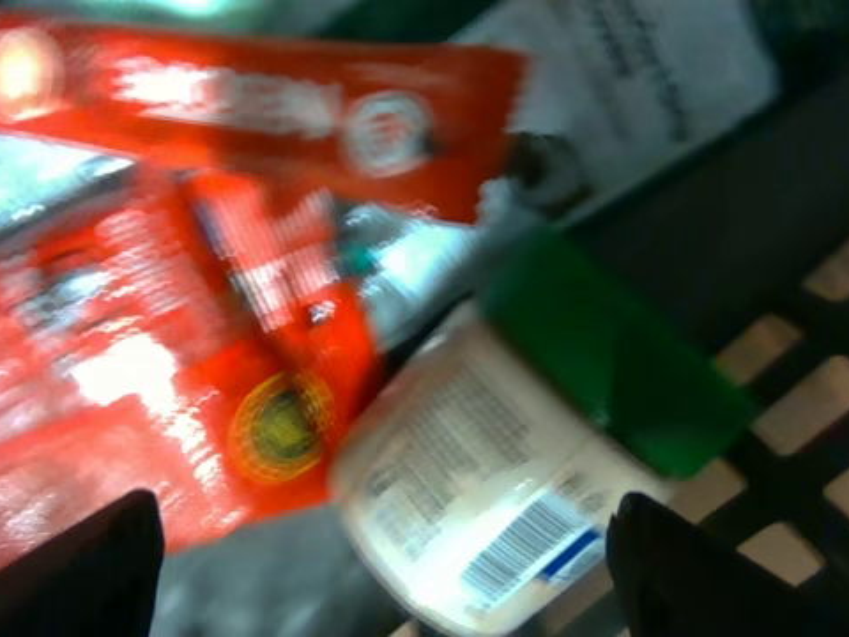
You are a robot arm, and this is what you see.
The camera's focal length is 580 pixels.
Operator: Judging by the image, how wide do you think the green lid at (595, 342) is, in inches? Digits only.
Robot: 0.9
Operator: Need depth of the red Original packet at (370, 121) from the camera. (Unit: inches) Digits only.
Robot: 4.1
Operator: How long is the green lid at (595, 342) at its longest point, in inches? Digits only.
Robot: 2.3
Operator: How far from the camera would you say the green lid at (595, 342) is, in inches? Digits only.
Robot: 4.4
